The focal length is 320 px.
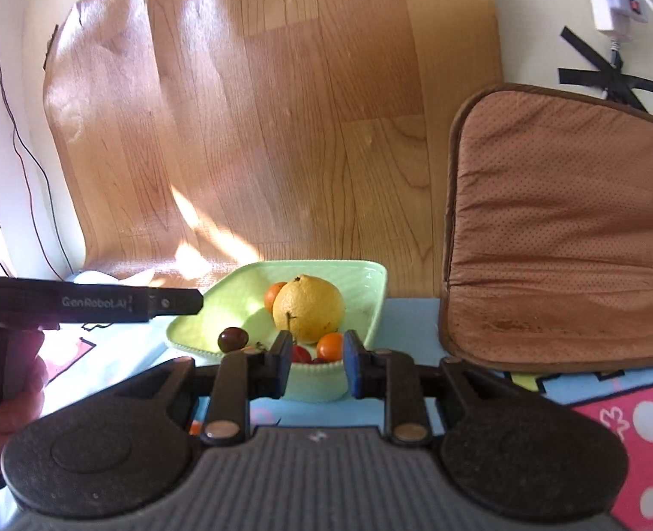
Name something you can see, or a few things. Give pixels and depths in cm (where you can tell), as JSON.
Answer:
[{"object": "orange tomato", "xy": [330, 346], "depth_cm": 23.8}, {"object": "dark cherry", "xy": [232, 339], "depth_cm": 27.9}, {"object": "red tomato", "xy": [300, 354]}, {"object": "brown cushion", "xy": [559, 227], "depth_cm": 29.2}, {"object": "pale green bowl", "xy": [366, 283], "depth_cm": 32.9}, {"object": "large yellow citrus", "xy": [309, 307], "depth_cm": 27.2}]

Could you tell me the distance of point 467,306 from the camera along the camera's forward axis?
1.015 ft

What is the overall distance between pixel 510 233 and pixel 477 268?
0.188ft

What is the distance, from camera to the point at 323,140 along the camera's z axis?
0.335 metres

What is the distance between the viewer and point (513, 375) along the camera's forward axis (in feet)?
0.719

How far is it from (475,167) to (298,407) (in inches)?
11.10

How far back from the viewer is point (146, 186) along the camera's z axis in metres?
0.444

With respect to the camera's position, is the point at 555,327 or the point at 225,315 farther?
the point at 225,315

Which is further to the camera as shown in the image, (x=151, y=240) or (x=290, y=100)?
(x=151, y=240)

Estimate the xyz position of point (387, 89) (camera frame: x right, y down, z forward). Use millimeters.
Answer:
(64, -178, 285)

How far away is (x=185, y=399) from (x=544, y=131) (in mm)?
362

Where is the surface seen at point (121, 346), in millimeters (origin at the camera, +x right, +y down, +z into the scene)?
(-243, 98, 315)

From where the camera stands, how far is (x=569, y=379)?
19.2cm

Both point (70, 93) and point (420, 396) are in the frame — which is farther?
point (70, 93)

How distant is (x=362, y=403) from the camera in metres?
0.224

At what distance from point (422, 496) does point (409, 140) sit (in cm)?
33.4

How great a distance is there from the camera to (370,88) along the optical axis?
28.8cm

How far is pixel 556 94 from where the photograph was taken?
23.1 centimetres
